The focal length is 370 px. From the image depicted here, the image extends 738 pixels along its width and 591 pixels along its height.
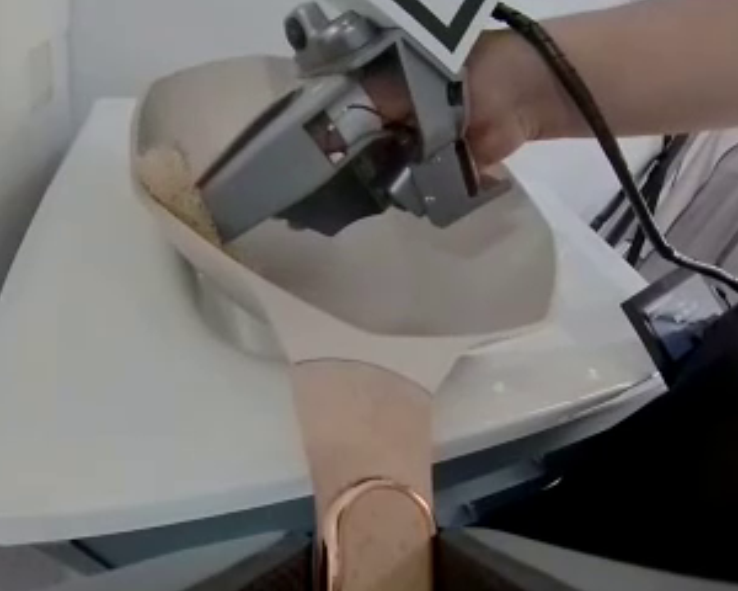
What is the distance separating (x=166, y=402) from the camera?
135 mm

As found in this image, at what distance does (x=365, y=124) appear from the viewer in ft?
0.536

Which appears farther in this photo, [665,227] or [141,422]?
[665,227]

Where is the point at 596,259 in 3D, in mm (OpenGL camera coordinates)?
(333, 59, -497)

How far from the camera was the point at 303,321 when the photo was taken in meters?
0.134

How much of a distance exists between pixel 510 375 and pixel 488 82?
17.2 cm

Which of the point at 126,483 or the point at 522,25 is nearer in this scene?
the point at 126,483

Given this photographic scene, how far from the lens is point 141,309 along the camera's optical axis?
0.164 metres

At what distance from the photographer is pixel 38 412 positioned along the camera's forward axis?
0.362ft

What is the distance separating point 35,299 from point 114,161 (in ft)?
0.490

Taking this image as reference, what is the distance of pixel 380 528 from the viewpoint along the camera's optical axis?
3.40 inches

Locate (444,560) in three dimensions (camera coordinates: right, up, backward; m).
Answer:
(0.019, -0.067, -0.078)

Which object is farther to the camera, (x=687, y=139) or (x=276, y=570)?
(x=687, y=139)

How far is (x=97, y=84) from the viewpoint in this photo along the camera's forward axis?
1.113ft

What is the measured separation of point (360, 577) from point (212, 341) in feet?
0.406

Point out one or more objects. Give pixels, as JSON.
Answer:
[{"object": "pan bowl", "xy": [434, 267]}]

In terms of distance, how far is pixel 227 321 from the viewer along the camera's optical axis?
18.4 centimetres
